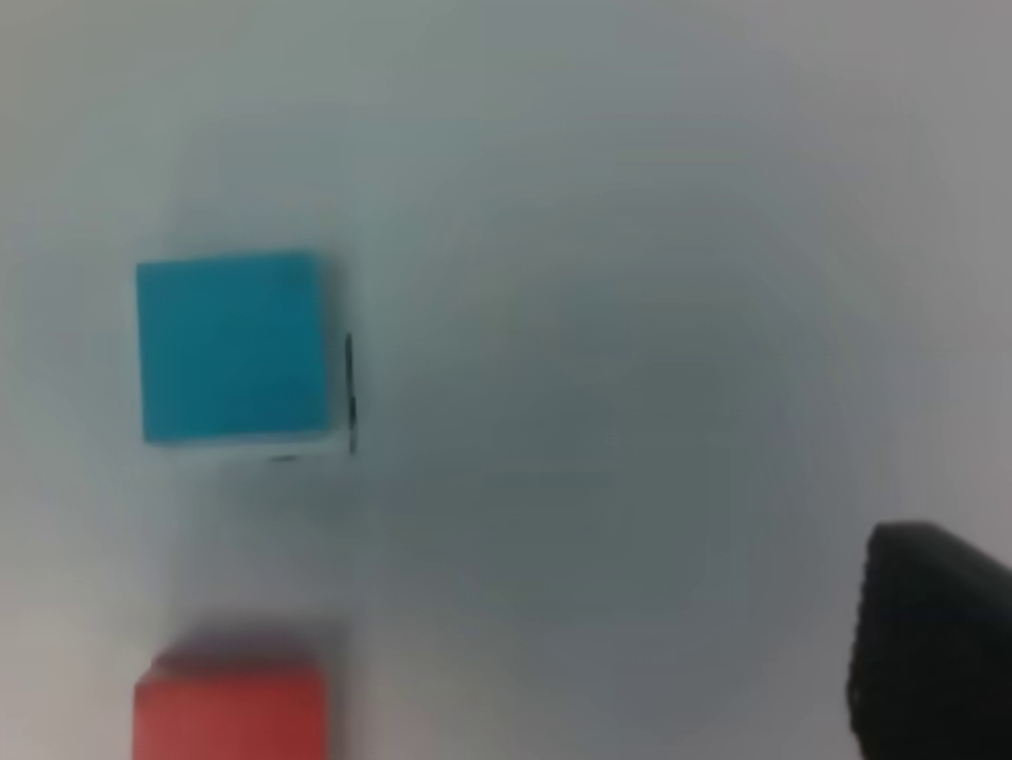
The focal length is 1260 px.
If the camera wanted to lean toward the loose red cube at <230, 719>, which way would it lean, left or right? left
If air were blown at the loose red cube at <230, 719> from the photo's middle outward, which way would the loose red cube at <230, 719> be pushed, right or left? left
